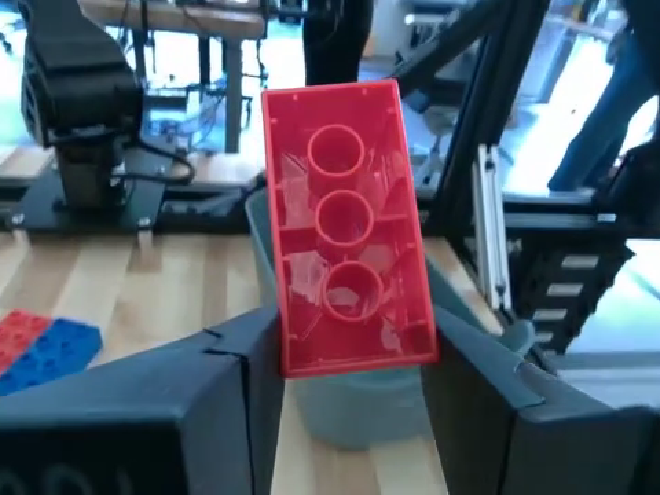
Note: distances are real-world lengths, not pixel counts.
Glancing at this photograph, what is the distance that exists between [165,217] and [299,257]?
1.136ft

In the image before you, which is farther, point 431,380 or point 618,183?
point 618,183

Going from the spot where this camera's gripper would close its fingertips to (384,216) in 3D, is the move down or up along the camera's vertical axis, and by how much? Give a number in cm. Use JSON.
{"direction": "up", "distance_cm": 2.7}

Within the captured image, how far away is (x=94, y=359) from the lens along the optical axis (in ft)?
0.962

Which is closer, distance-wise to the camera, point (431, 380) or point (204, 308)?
point (431, 380)

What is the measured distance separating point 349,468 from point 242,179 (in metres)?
0.358

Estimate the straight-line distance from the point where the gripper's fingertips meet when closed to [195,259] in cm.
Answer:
31.5

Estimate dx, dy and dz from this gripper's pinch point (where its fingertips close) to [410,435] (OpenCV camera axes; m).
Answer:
(0.045, 0.096, 0.165)

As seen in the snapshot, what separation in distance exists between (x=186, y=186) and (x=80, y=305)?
0.170 m

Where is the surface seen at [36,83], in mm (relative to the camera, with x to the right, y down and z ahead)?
(-222, -124, 323)

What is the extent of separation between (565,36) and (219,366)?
169.48 inches

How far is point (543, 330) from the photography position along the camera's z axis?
0.581 m

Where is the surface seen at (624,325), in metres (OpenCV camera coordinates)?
(1.100, 0.291, 1.702)

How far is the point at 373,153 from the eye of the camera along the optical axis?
10.4 centimetres

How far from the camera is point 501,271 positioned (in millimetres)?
404

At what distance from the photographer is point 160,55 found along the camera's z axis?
2.795 metres

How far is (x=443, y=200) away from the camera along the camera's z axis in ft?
1.506

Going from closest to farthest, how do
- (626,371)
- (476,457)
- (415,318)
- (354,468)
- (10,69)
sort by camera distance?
(476,457) → (415,318) → (354,468) → (626,371) → (10,69)

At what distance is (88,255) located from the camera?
380mm

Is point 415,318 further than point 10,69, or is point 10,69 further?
point 10,69

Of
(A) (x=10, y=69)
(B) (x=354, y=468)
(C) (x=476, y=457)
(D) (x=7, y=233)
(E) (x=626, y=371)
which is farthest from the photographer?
(A) (x=10, y=69)

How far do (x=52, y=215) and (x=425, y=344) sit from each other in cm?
39.8

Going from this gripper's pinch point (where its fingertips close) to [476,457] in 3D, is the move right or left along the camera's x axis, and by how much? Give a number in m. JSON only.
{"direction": "right", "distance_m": 0.017}

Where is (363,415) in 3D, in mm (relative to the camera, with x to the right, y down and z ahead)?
(18, 89, 236)

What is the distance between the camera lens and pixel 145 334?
318mm

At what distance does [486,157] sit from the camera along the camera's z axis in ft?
1.376

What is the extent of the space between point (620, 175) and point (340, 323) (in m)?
0.554
